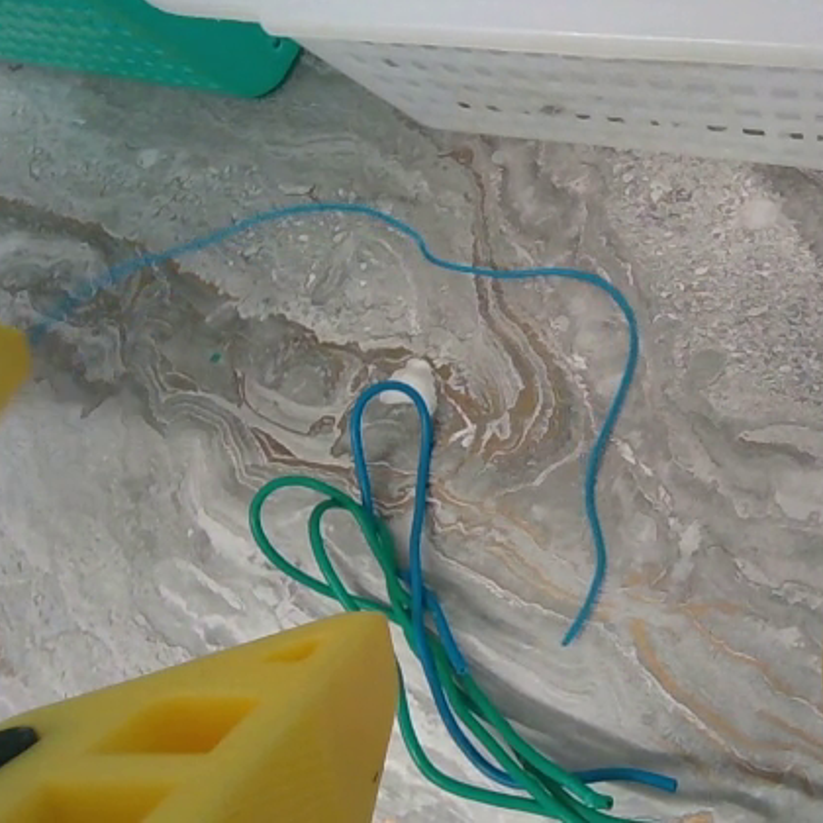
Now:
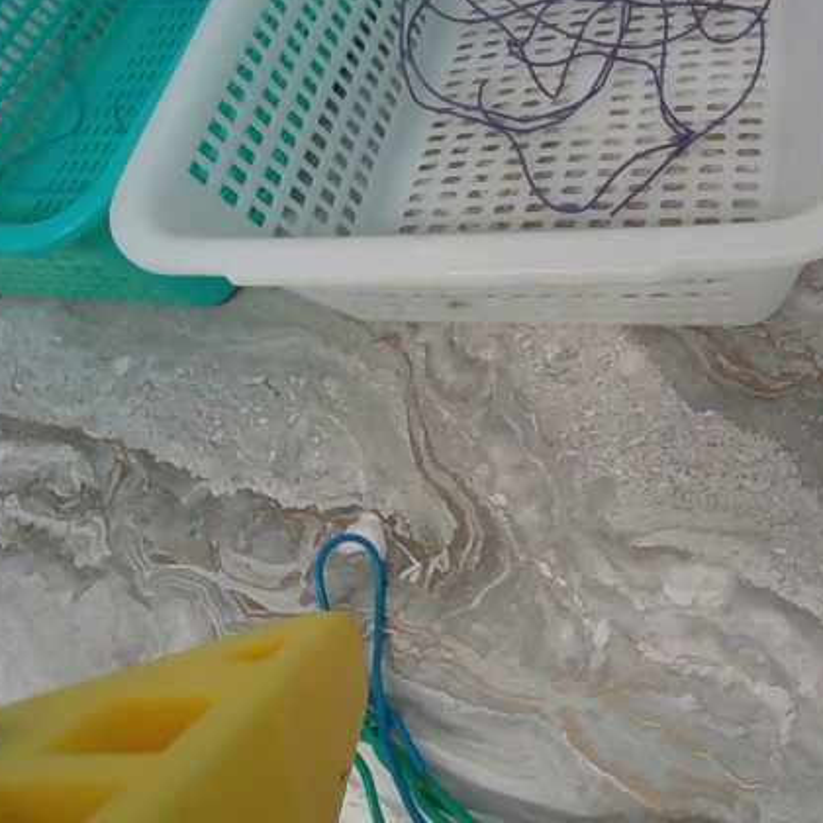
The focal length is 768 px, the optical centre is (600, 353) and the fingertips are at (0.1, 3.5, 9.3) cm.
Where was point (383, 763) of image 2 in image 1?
[413, 650]
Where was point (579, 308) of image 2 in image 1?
[706, 133]
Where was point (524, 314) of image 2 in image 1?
[632, 135]
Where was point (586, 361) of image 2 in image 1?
[702, 206]
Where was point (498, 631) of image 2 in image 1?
[563, 519]
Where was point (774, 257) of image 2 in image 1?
out of view
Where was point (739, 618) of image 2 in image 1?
out of view
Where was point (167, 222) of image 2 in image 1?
out of view
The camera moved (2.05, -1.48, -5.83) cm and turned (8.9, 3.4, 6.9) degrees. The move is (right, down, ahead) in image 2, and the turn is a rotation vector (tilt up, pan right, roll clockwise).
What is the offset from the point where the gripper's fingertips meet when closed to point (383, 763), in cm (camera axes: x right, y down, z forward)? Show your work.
In image 1: (413, 650)
Lens distortion: small
Without the rotation = (413, 650) rotated by (-8.9, -3.4, -6.9) degrees = (395, 829)
Shift in y = 829 - 763 = 66 px
Pixels from centre = 829 - 353 = 476 px
Depth = (focal length * move down - pixels from centre * move ahead) / shift = (768 * (-1.48) - 476 * (-5.83)) / 66 = (-1136.64 - (-2775.08)) / 66 = 1638.44 / 66 = 24.8 cm
Right of the camera ~ -7.1 cm
Down from the camera ~ 13.4 cm
Offset = (right, down, depth) - fingertips = (-7.1, 13.4, 24.8) - (0.1, 3.5, 9.3) = (-7.2, 9.9, 15.5) cm
Between the fingers? no
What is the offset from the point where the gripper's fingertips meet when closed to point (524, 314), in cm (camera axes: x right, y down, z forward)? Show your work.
In image 1: (632, 135)
Lens distortion: small
Without the rotation = (632, 135) rotated by (-8.9, -3.4, -6.9) degrees = (568, 260)
Shift in y = 260 - 314 = -54 px
Pixels from centre = 260 - 353 = -93 px
Depth = (focal length * move down - pixels from centre * move ahead) / shift = (768 * (-1.48) - (-93) * (-5.83)) / (-54) = (-1136.64 - 542.19) / (-54) = -1678.83 / (-54) = 31.1 cm
Right of the camera = (x - centre x) * depth / focal length = (524 - 600) * 31.1 / 768 = -3.1 cm
Down from the camera = (y - centre y) * depth / focal length = (314 - 353) * 31.1 / 768 = -1.6 cm
Offset = (right, down, depth) - fingertips = (-3.1, -1.6, 31.1) - (0.1, 3.5, 9.3) = (-3.2, -5.1, 21.8) cm
Between the fingers? no
